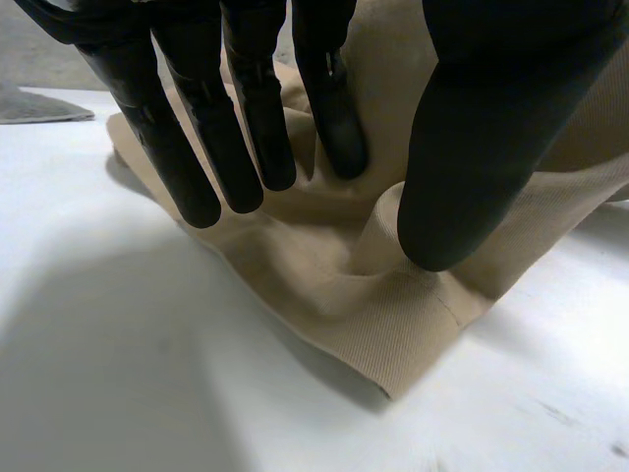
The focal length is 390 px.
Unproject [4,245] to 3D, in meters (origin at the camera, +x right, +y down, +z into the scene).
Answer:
(-0.126, 0.002, 0.154)

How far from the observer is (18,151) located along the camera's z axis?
249 millimetres

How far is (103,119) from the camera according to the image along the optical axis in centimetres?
35.5

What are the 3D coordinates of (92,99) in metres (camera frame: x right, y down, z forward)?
(-0.283, -0.177, 0.486)

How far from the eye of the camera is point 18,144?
26.3 centimetres

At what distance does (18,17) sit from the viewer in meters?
0.504

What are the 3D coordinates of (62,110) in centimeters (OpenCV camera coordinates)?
(-23.4, -11.9, 35.3)

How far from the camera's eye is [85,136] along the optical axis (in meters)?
0.300

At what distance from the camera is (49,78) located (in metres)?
0.545

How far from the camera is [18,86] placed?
1.748ft

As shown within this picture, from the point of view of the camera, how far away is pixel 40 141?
275 mm

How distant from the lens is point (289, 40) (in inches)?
26.55
